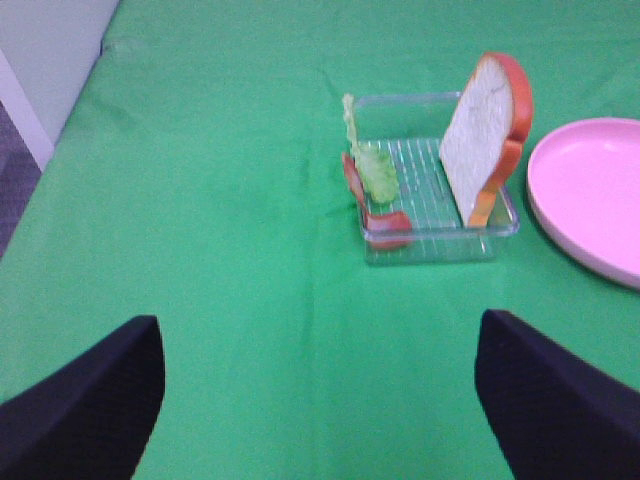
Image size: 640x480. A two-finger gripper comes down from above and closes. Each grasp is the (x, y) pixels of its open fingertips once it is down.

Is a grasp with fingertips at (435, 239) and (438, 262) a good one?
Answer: Yes

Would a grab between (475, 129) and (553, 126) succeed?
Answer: Yes

